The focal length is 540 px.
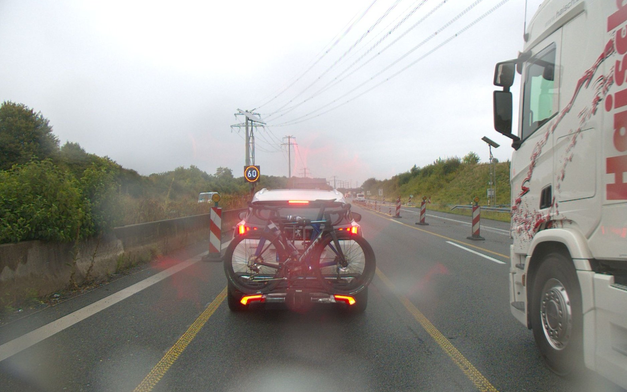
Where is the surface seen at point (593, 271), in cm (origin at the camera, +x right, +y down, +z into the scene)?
(216, 56, 416)

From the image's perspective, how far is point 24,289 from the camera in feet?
24.1

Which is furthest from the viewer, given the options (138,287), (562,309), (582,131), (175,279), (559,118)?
(175,279)

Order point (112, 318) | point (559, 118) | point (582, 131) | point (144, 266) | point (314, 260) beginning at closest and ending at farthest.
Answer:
point (582, 131)
point (559, 118)
point (314, 260)
point (112, 318)
point (144, 266)

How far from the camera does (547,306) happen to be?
17.1 feet

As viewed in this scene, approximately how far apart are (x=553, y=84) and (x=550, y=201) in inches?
41.6

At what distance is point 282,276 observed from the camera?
5917mm

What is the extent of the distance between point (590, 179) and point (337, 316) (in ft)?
9.07

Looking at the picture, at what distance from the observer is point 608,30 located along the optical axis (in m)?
4.11

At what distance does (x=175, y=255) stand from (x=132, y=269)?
194cm

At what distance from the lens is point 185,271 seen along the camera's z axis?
10.6 m

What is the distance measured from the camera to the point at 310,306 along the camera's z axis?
5714mm

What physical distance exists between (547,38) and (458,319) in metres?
3.38

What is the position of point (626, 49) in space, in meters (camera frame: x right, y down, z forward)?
(2.24, -1.00, 3.87)

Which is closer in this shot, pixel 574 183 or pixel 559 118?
pixel 574 183

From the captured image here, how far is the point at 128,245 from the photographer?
427 inches

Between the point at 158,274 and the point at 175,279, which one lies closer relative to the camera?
the point at 175,279

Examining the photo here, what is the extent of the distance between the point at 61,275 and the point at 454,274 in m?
6.95

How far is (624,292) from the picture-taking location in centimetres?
378

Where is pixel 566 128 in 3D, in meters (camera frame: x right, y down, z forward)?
(2.20, -0.55, 4.68)

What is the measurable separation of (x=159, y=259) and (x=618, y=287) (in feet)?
34.1

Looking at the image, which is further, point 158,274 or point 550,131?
point 158,274

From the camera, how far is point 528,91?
5.09 m
